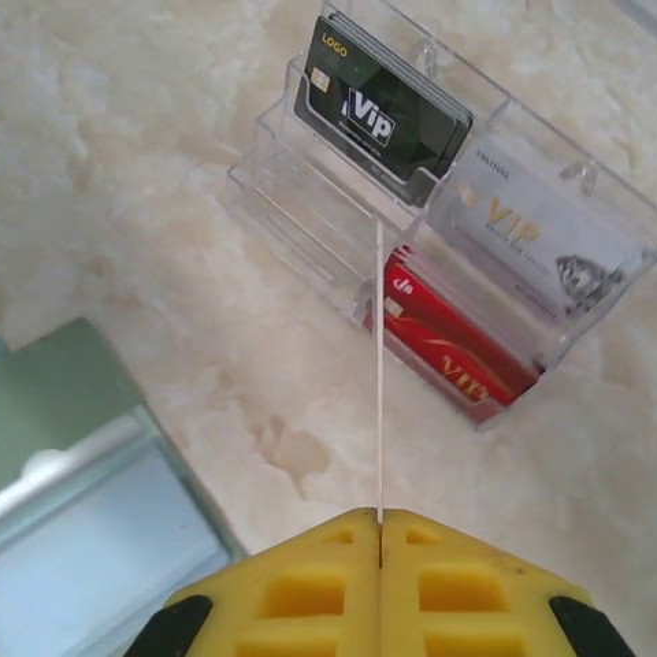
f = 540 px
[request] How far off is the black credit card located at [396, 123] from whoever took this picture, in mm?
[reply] 256 mm.
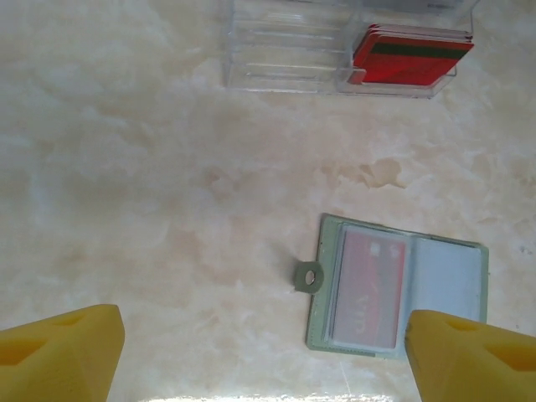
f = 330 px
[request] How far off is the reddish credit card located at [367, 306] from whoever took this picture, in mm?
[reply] 259 mm.
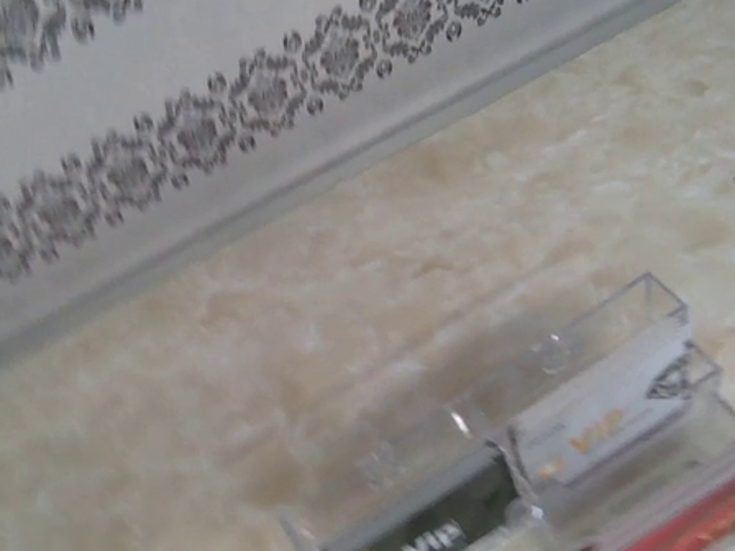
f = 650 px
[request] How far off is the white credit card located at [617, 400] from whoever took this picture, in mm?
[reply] 274 mm.
